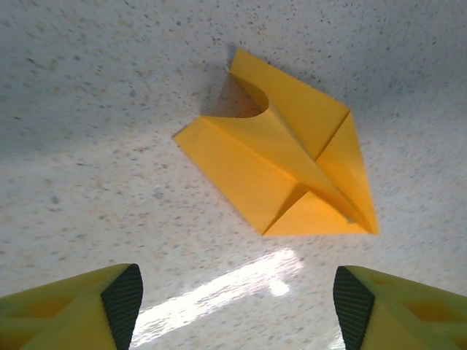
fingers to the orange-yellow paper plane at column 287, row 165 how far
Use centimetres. About 14.6cm straight-line.
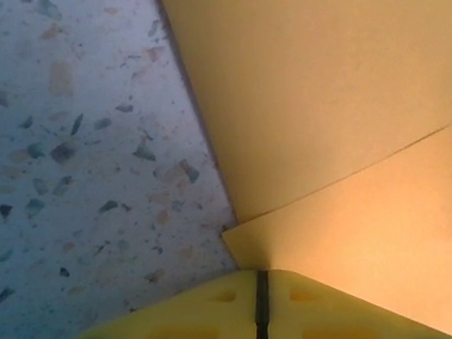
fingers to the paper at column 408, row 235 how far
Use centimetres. About 3.6cm straight-line.
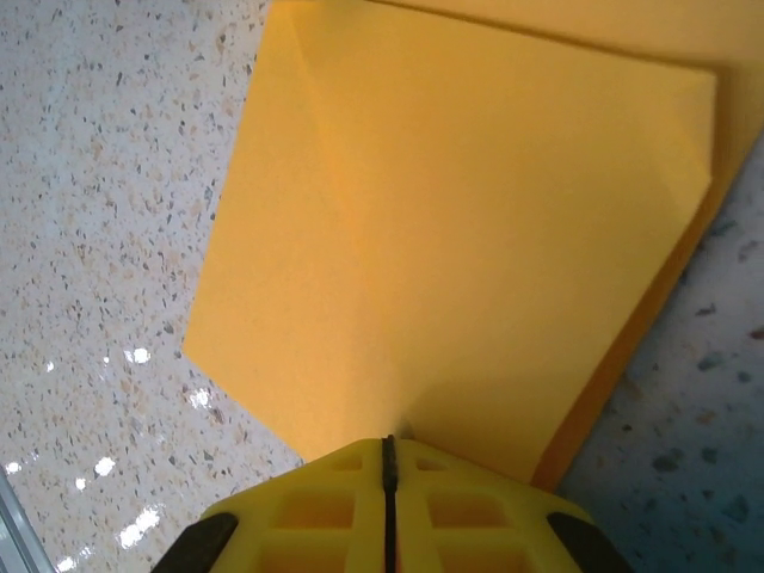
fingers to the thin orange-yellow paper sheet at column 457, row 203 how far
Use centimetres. About 5.2cm straight-line.
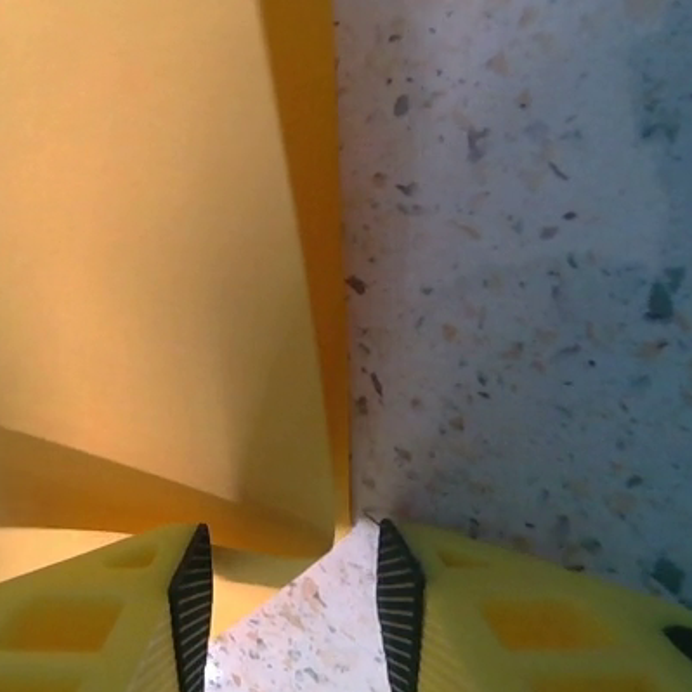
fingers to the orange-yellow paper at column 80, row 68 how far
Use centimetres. About 7.6cm straight-line.
